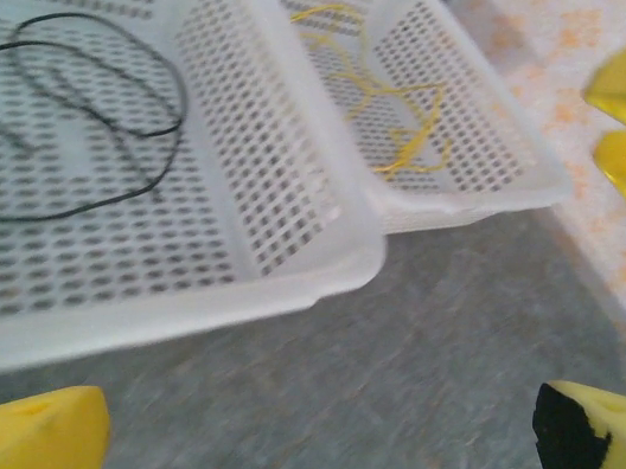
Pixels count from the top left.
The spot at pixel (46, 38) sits 14.1 inches from the camera.
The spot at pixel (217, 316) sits 7.4 inches from the camera.
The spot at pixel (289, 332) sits 12.9 inches from the camera.
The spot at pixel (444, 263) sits 17.7 inches from the camera.
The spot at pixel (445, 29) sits 20.7 inches from the camera.
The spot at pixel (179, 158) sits 14.0 inches from the camera.
